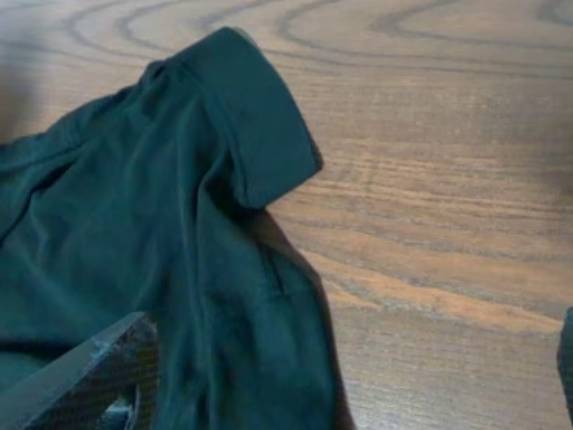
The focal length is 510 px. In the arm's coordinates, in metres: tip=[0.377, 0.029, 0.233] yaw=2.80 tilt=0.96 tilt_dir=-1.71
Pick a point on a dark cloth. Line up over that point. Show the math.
Dark cloth: pixel (86, 232)
Spot straight below the gripper: (472, 414)
Error right in the image ≈ -0.321 m
Error up in the image ≈ 0.147 m
Image right, in the arm's axes = (cos(yaw), sin(yaw)) = (cos(2.80), sin(2.80)) = (-0.942, 0.335)
Image up, in the arm's axes = (-sin(yaw), cos(yaw)) = (-0.335, -0.942)
Move = error right × image right + error up × image up = -0.321 × (-0.942, 0.335) + 0.147 × (-0.335, -0.942) = (0.253, -0.246) m
Goal = tip + move = (0.377, 0.029) + (0.253, -0.246) = (0.630, -0.217) m
Length of the move = √(0.253² + (-0.246)²) = 0.353 m
Lined up before moving (within 0.02 m)? 0.353 ≥ 0.02, so no
